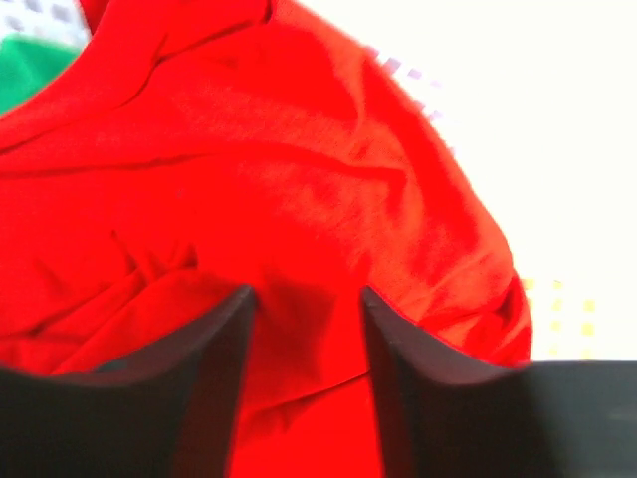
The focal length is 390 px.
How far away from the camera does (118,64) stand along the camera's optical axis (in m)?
0.138

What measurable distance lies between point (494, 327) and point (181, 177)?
149mm

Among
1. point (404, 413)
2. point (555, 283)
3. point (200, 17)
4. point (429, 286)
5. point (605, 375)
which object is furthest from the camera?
point (555, 283)

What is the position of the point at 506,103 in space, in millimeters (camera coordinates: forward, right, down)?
(159, 76, -58)

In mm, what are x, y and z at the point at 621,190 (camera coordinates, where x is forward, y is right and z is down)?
(183, 142, -25)

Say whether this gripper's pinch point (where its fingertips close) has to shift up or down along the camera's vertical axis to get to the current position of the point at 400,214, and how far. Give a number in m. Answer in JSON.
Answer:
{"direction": "up", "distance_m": 0.031}

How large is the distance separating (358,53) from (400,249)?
7.7cm

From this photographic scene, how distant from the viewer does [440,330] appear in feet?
0.572

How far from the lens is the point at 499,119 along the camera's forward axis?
16.7 cm

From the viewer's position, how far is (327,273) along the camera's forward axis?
0.150 meters

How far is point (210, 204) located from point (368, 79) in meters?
0.076

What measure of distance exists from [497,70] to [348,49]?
5.9 centimetres

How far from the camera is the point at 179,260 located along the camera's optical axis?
15.0 cm

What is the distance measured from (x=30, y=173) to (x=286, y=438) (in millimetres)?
143

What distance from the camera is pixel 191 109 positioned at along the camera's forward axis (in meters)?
0.142

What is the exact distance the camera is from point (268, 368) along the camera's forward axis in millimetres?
156

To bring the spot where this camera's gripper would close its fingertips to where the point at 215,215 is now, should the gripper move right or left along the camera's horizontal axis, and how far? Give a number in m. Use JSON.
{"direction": "left", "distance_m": 0.033}

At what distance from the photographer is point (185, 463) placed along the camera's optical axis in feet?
0.247

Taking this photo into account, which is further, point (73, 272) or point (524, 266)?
point (524, 266)

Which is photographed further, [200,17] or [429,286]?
[429,286]

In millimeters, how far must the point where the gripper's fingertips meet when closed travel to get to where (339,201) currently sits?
38

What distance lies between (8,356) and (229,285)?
0.277 ft

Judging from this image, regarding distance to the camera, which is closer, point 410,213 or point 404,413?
point 404,413

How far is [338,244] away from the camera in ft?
0.492

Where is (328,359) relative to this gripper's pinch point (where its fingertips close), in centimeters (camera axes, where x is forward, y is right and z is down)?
(0.7, 0.9, 2.8)

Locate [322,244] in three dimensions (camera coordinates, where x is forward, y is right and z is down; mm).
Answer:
(148, 1, 0)

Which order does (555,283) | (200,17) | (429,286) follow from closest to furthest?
1. (200,17)
2. (429,286)
3. (555,283)
